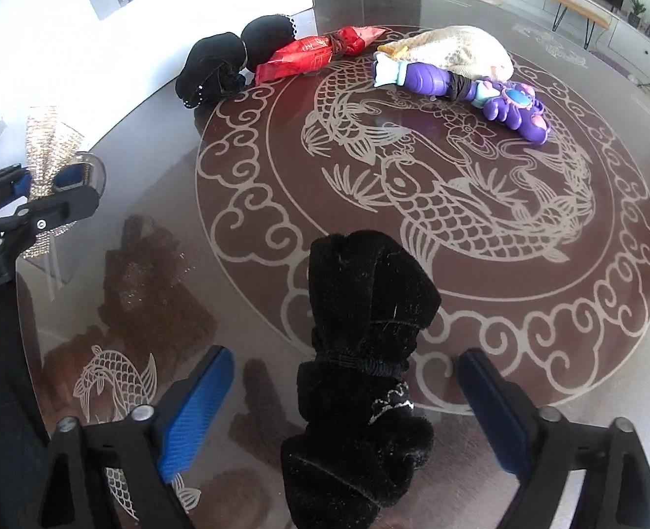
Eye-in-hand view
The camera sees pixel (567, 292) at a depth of 11.6 cm.
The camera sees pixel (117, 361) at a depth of 13.6 cm.
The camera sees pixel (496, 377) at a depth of 8.0 cm.
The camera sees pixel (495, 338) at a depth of 11.5 cm.
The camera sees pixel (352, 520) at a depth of 6.5 cm.
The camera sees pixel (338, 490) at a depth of 6.7 cm.
